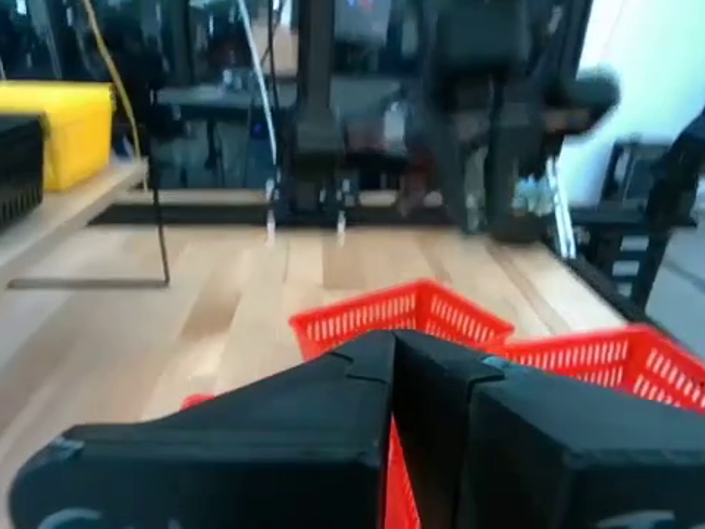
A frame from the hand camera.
(1) Guess how far pixel <481, 319> is from the lens. Answer in cm.
Solution: 40.4 cm
(2) what is distance of pixel <479, 150> to the camera
Answer in cm.
Solution: 31.1 cm
(3) Measured from the camera, is pixel <495, 288> farther than pixel <235, 363>?
Solution: Yes
(4) camera to pixel <234, 334> distance pls
Answer in cm.
Solution: 46.1 cm
